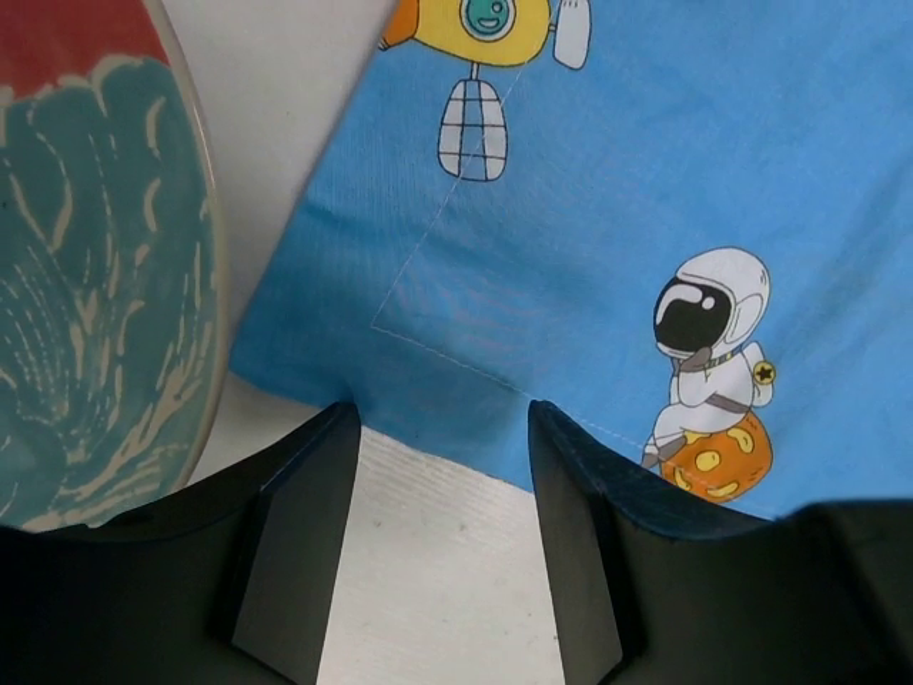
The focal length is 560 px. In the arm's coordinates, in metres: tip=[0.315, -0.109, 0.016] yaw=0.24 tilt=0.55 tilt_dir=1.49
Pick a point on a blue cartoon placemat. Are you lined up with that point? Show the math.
Blue cartoon placemat: at (625, 213)
Going straight down, the gripper lands at: (435, 403)
Offset right in the picture ~ 0.050 m
Offset up in the picture ~ 0.050 m
Picture right, in the arm's axes = (cos(yaw), sin(yaw)) = (cos(0.24), sin(0.24)) = (0.971, 0.238)
Picture up, in the arm's axes = (-sin(yaw), cos(yaw)) = (-0.238, 0.971)
Move = offset right * picture right + offset up * picture up = 0.050 * (0.971, 0.238) + 0.050 * (-0.238, 0.971) = (0.037, 0.060) m
New position = tip + move = (0.315, -0.109) + (0.037, 0.060) = (0.352, -0.049) m
Length of the move = sqrt(0.037**2 + 0.060**2) = 0.070 m
Lined up (within 0.02 m)? 0.070 >= 0.02, so no
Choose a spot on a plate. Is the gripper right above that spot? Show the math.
Plate: at (111, 250)
Going straight down, the gripper lands at: (435, 403)
Offset right in the picture ~ -0.066 m
Offset up in the picture ~ 0.048 m
Picture right, in the arm's axes = (cos(yaw), sin(yaw)) = (cos(0.24), sin(0.24)) = (0.971, 0.238)
Picture up, in the arm's axes = (-sin(yaw), cos(yaw)) = (-0.238, 0.971)
Move = offset right * picture right + offset up * picture up = -0.066 * (0.971, 0.238) + 0.048 * (-0.238, 0.971) = (-0.076, 0.031) m
New position = tip + move = (0.315, -0.109) + (-0.076, 0.031) = (0.239, -0.078) m
Length of the move = sqrt((-0.076)**2 + 0.031**2) = 0.082 m
Lined up (within 0.02 m)? 0.082 >= 0.02, so no
